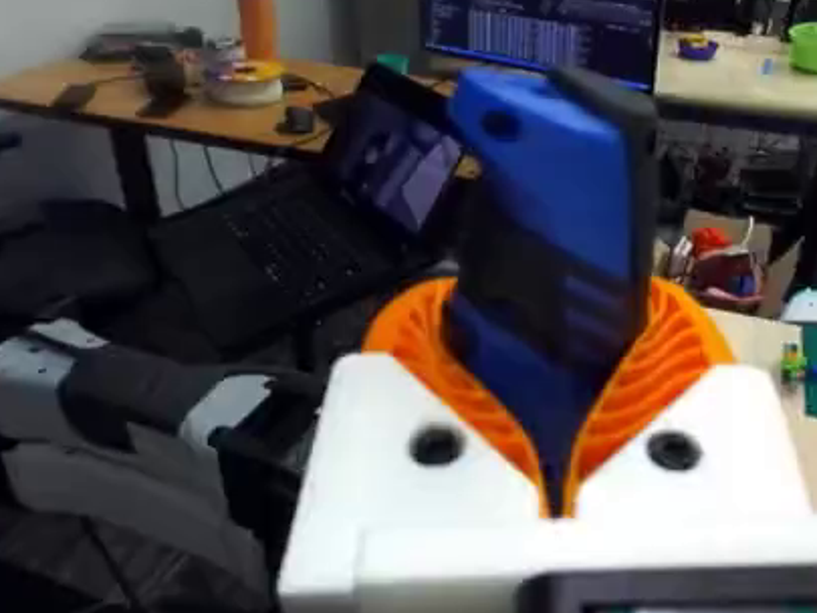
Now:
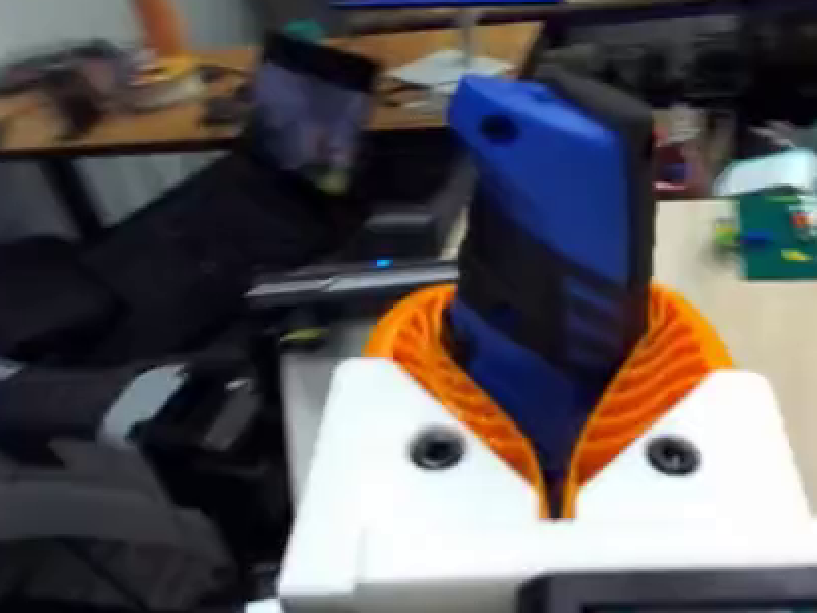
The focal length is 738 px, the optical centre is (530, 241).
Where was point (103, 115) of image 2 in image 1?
[188, 102]
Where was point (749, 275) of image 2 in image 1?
[811, 408]
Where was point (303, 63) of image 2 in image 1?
[397, 97]
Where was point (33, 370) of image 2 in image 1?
[115, 347]
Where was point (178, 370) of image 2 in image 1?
[264, 382]
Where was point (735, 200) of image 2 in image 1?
[799, 327]
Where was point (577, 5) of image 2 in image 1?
[660, 97]
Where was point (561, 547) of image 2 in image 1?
on the gripper
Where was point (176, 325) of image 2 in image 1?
[225, 326]
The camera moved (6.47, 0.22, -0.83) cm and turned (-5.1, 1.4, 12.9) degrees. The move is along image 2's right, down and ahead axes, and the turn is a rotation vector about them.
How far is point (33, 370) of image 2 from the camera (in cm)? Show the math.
In image 1: (115, 347)
Lens distortion: small
Without the rotation = (115, 347) rotated by (5.1, -1.4, -12.9) degrees = (124, 374)
Parallax in x = 124 − 33 = 91 px
Pixels from centre = 124 − 530 = -406 px
Depth = (focal length × move right − pixels from centre × move ahead) ÷ parallax = (738 × 6.47 − (-406) × (-0.83)) ÷ 91 = (4774.86 − 336.98) ÷ 91 = 4437.88 ÷ 91 = 48.8 cm
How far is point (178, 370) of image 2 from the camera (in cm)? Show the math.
In image 1: (264, 382)
Lens distortion: small
Without the rotation = (264, 382) rotated by (5.1, -1.4, -12.9) degrees = (279, 373)
Parallax in x = 279 − 178 = 101 px
Pixels from centre = 279 − 530 = -251 px
Depth = (focal length × move right − pixels from centre × move ahead) ÷ parallax = (738 × 6.47 − (-251) × (-0.83)) ÷ 101 = (4774.86 − 208.33) ÷ 101 = 4566.53 ÷ 101 = 45.2 cm
